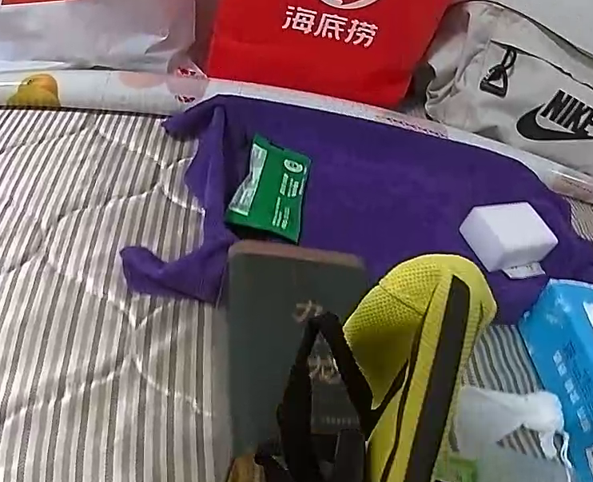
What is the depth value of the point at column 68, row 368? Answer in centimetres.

24.8

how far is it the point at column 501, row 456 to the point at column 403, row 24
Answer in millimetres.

423

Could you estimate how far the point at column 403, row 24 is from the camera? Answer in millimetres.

477

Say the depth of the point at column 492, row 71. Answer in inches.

20.2

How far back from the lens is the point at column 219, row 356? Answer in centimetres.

28.0

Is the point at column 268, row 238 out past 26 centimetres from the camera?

Yep.

